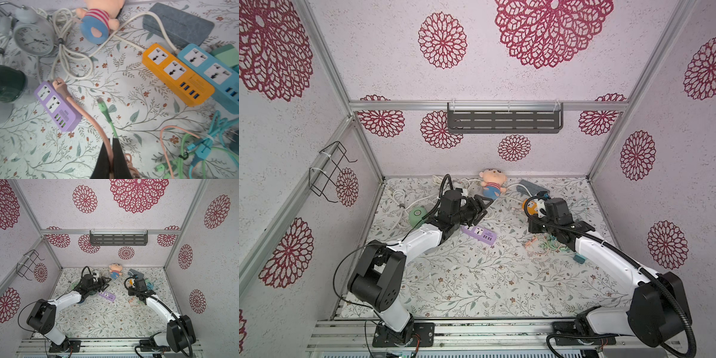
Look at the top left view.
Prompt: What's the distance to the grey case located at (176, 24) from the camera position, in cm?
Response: approximately 27 centimetres

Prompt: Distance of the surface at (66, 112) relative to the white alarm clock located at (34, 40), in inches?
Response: approximately 10 inches

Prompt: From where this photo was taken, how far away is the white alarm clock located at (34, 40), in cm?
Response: approximately 29 centimetres

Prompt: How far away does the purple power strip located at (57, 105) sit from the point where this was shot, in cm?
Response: approximately 25 centimetres

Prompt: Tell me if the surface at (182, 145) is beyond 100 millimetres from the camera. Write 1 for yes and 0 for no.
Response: 1

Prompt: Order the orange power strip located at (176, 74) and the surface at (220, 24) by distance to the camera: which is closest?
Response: the orange power strip located at (176, 74)

